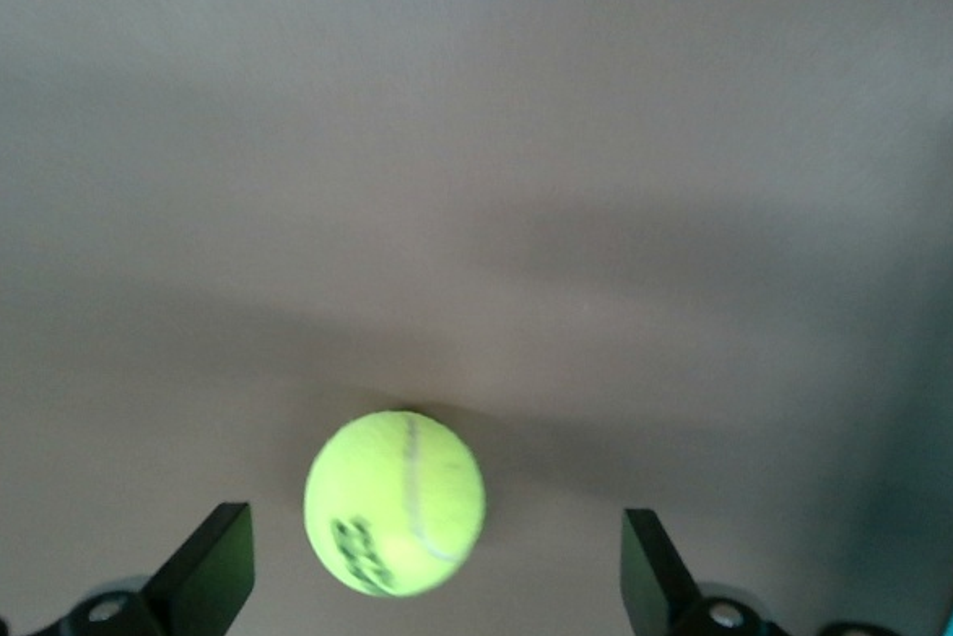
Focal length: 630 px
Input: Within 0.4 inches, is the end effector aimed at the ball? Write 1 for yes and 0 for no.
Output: 0
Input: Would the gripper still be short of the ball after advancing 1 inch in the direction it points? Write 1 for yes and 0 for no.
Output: 1
